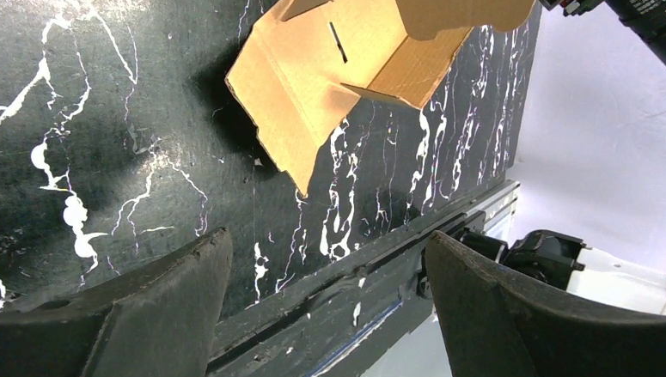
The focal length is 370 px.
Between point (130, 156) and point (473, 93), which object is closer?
point (130, 156)

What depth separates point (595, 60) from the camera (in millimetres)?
605

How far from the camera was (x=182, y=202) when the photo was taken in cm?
19.1

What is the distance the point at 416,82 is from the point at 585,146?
0.531 meters

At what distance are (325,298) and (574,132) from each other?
574 millimetres

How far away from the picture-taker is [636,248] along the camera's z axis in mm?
630

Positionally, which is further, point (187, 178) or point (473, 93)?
point (473, 93)

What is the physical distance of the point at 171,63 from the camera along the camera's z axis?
171 millimetres

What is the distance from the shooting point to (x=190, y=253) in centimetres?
11.3

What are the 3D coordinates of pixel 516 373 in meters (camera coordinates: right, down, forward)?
(0.039, 0.039, 0.077)

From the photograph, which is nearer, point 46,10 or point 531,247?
point 46,10

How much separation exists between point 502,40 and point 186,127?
18.32 inches

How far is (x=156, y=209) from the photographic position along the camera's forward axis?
0.596 ft

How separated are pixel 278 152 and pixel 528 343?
6.27 inches

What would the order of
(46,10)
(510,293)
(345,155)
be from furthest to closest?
1. (345,155)
2. (46,10)
3. (510,293)

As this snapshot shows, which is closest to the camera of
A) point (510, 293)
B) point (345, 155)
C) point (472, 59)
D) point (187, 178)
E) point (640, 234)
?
point (510, 293)

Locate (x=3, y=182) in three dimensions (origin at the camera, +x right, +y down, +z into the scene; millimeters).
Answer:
(-121, -2, 134)

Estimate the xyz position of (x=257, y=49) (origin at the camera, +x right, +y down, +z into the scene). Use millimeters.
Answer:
(-41, -75, 200)

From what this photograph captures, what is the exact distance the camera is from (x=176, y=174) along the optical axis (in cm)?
18.6

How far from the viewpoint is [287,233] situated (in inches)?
10.15

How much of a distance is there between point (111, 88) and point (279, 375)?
0.786 ft

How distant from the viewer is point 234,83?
180mm

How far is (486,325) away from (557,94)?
691 millimetres
